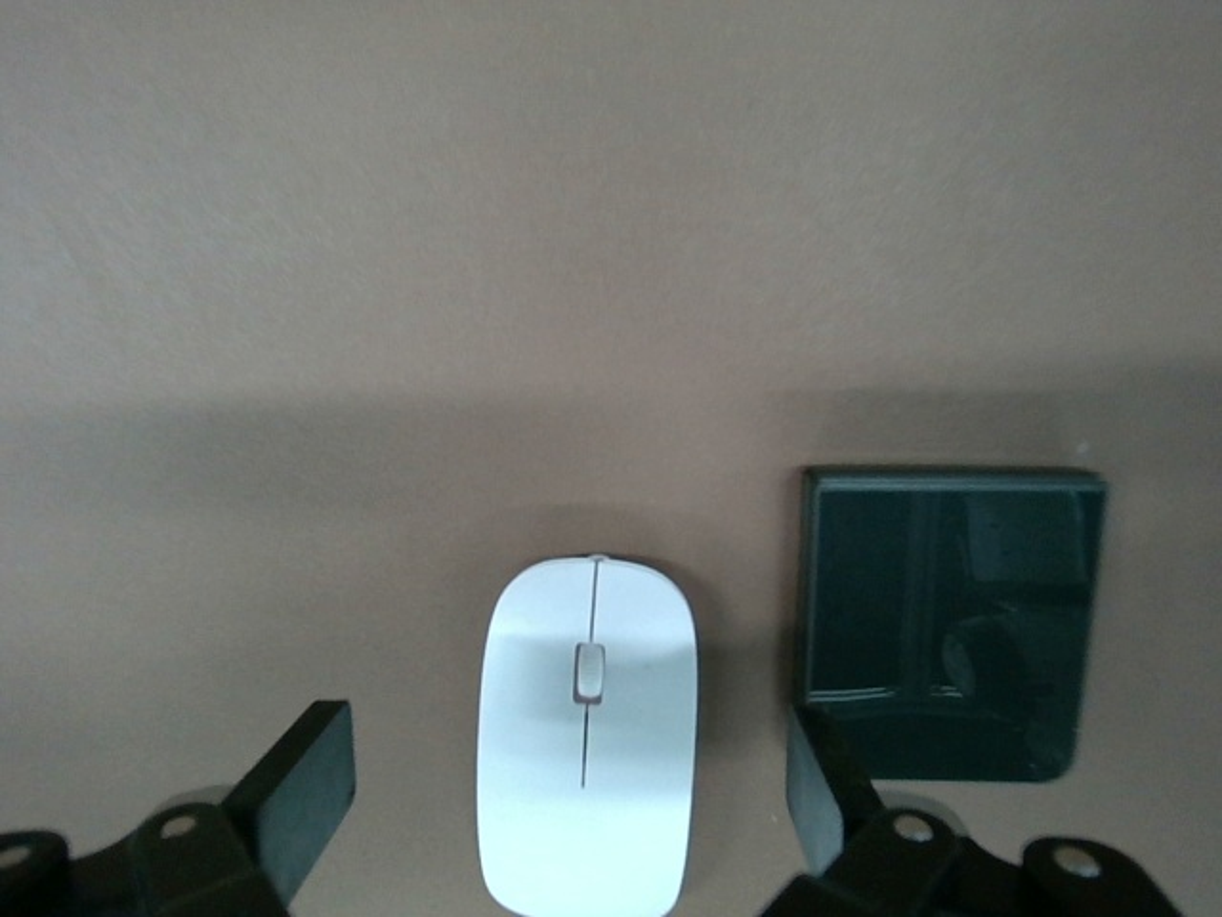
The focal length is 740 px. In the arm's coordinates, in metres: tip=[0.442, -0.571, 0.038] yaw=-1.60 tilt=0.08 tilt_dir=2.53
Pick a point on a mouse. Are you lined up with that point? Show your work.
Mouse: pixel (587, 679)
Going straight down, the gripper lands at: (580, 696)
Error right in the picture: about 0.002 m
Error up in the picture: about 0.004 m
Picture right, in the arm's axes = (cos(yaw), sin(yaw)) = (cos(-1.60), sin(-1.60)) = (-0.029, -1.000)
Picture up, in the arm's axes = (-sin(yaw), cos(yaw)) = (1.000, -0.029)
Move = error right * picture right + error up * picture up = 0.002 * (-0.029, -1.000) + 0.004 * (1.000, -0.029) = (0.004, -0.002) m
Target = tip + move = (0.442, -0.571) + (0.004, -0.002) = (0.446, -0.573) m
Distance to move = sqrt(0.004^2 + (-0.002)^2) = 0.004 m
Lined up (within 0.02 m)? 0.004 < 0.02, so yes
